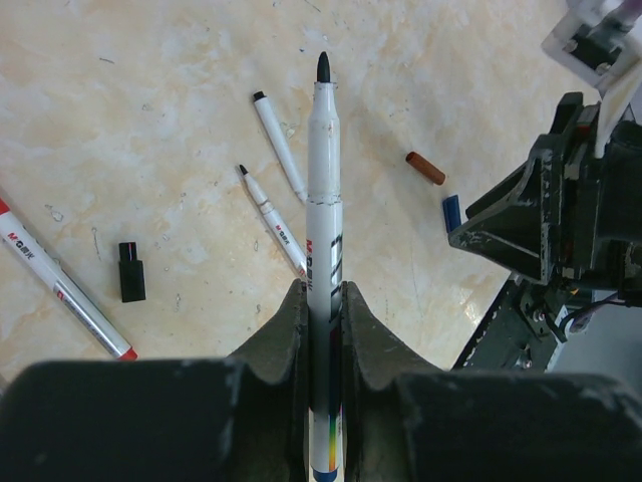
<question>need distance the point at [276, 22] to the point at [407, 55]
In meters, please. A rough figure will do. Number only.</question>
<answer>0.13</answer>
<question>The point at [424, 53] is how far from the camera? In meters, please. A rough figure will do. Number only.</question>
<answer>0.36</answer>
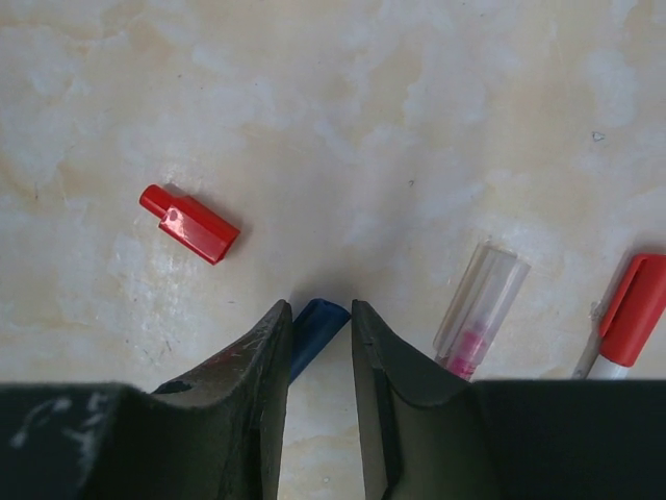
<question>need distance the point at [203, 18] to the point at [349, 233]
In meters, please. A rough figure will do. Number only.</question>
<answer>0.09</answer>
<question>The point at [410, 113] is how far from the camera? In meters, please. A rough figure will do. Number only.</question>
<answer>0.14</answer>
